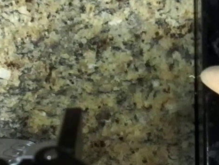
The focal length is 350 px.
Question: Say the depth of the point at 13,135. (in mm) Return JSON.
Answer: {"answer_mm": 400}

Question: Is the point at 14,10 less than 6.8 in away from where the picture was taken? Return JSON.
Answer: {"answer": false}

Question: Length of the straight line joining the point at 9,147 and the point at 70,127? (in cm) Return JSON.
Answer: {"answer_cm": 19.5}

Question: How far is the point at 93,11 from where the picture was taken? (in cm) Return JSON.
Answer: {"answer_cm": 37.0}

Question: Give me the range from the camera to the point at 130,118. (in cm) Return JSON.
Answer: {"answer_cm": 37.9}

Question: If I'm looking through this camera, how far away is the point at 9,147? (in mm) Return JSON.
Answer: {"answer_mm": 312}

